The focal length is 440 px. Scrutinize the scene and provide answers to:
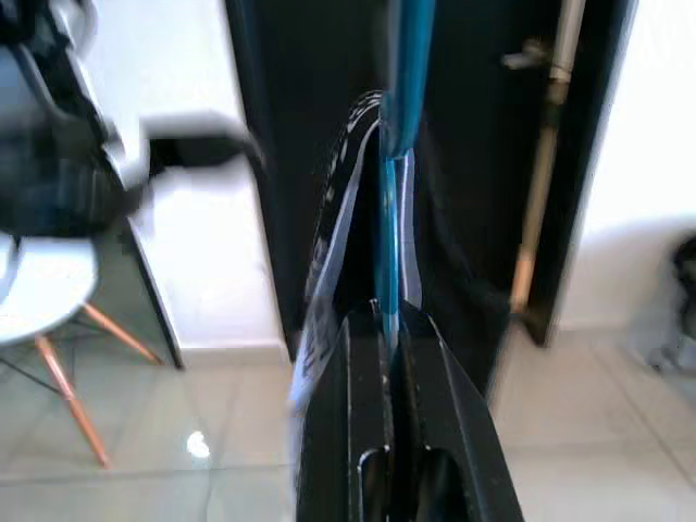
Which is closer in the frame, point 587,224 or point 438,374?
point 438,374

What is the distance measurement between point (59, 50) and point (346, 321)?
0.737ft

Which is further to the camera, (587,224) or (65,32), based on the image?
(587,224)

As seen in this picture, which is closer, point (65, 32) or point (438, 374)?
point (438, 374)

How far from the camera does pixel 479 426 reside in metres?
0.07

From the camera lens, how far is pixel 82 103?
223 mm

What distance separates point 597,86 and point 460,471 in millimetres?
1095

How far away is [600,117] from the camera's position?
95.3 centimetres

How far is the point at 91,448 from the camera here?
43.53 inches

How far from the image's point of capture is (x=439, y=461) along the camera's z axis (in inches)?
2.53

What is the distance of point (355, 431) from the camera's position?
6.7 centimetres

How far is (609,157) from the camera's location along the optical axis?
3.262ft

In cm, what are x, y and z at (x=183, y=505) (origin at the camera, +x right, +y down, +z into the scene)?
(-36.6, 55.5, 97.1)

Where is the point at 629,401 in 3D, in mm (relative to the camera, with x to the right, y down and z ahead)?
(687, 358, 1069)

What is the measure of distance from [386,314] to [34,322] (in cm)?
114.6

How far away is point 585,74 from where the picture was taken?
97.3 centimetres

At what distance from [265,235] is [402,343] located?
1032mm
